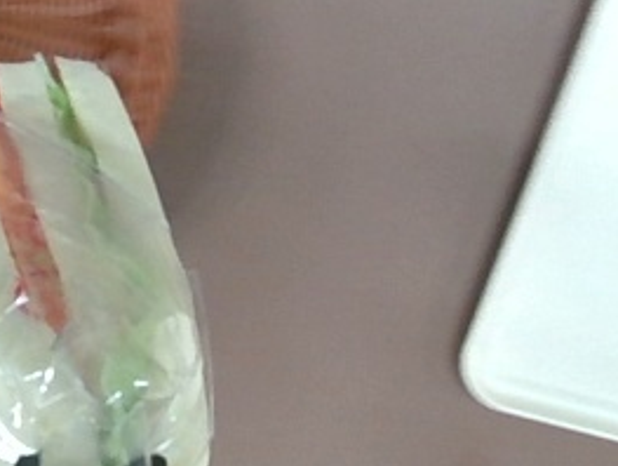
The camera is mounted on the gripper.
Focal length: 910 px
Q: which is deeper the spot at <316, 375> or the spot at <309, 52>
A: spot at <316, 375>
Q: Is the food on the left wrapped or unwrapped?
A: Wrapped in clear plastic
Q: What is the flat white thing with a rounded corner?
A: Probably a tray or board
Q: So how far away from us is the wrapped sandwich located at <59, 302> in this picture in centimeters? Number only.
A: 16
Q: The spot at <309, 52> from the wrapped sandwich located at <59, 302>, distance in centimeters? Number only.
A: 34
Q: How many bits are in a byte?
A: Eight
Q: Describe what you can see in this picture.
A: A sandwich in clear plastic wrap sits on the left of a grey-brown surface, with part of an orange-brown object behind it and a flat white object with a rounded corner on the right.
